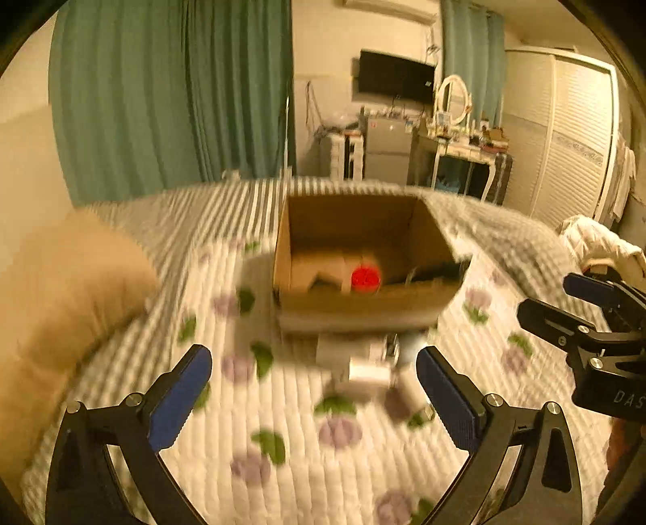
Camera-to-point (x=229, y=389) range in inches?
Approximately 8.3 inches.
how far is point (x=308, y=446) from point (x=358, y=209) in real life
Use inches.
The distance is about 11.6 inches.
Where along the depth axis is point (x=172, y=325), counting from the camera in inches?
Close to 10.0 inches.
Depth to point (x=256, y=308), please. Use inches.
11.4 inches or so.
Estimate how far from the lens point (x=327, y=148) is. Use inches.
Point (x=327, y=148) sits about 67.8 inches away.
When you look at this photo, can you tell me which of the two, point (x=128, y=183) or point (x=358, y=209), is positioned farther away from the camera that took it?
Point (x=128, y=183) is the farther one.
